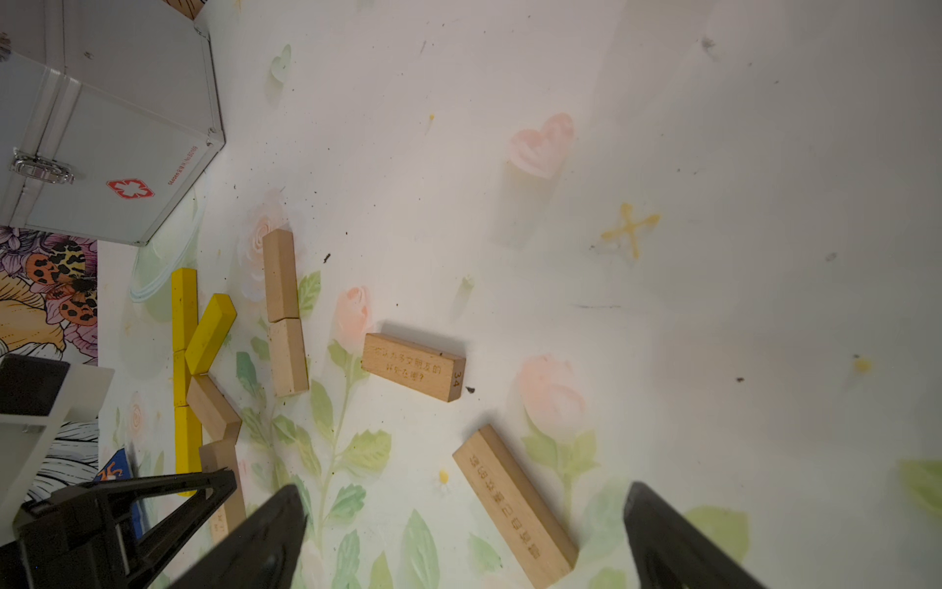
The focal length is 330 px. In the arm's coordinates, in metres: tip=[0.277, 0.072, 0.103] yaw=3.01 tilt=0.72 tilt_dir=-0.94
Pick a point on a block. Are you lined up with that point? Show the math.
Block: pixel (537, 541)
Where the gripper would land if lowered straight down: (557, 415)
Gap right in the picture ≈ -0.006 m
Gap up in the picture ≈ -0.057 m
Picture right, in the arm's axes = (cos(yaw), sin(yaw)) = (cos(3.01), sin(3.01)) = (-0.991, 0.131)
Picture up, in the arm's axes = (-sin(yaw), cos(yaw)) = (-0.131, -0.991)
Move = gap right × picture right + gap up × picture up = -0.006 × (-0.991, 0.131) + (-0.057) × (-0.131, -0.991) = (0.013, 0.056) m
Target = tip + move = (0.277, 0.072) + (0.013, 0.056) = (0.290, 0.128) m
Length of the move = √(0.013² + 0.056²) = 0.057 m
Lined up (within 0.02 m)? 0.057 ≥ 0.02, so no
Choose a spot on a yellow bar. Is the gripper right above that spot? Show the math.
Yellow bar: pixel (217, 320)
Where the gripper would land if lowered straight down: (557, 415)
Gap right in the picture ≈ -0.344 m
Gap up in the picture ≈ 0.044 m
Picture right, in the arm's axes = (cos(yaw), sin(yaw)) = (cos(3.01), sin(3.01)) = (-0.991, 0.131)
Picture up, in the arm's axes = (-sin(yaw), cos(yaw)) = (-0.131, -0.991)
Move = gap right × picture right + gap up × picture up = -0.344 × (-0.991, 0.131) + 0.044 × (-0.131, -0.991) = (0.335, -0.089) m
Target = tip + move = (0.277, 0.072) + (0.335, -0.089) = (0.612, -0.017) m
Length of the move = √(0.335² + (-0.089)²) = 0.347 m
Lined up (within 0.02 m)? 0.347 ≥ 0.02, so no
